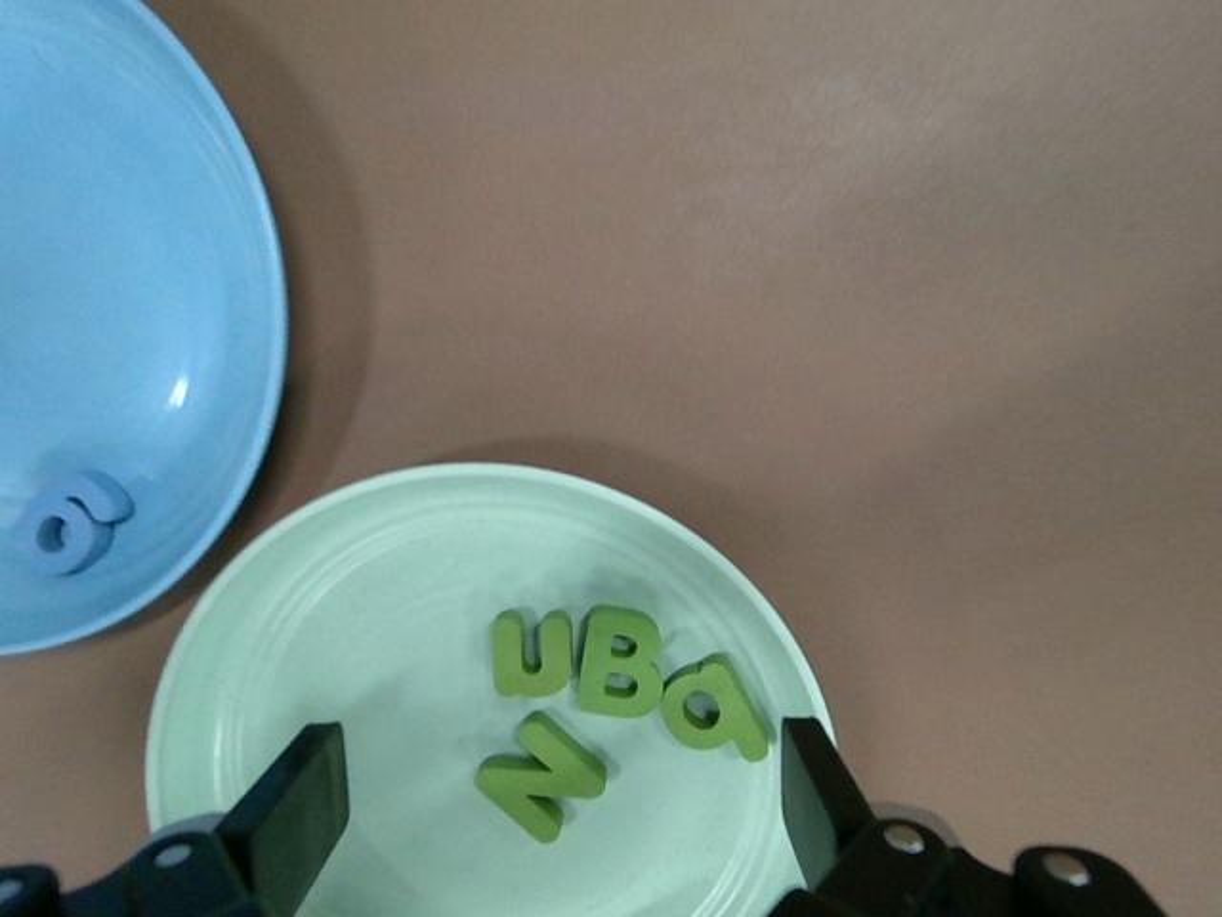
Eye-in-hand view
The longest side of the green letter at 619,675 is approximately 3cm.
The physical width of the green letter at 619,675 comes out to 2cm.
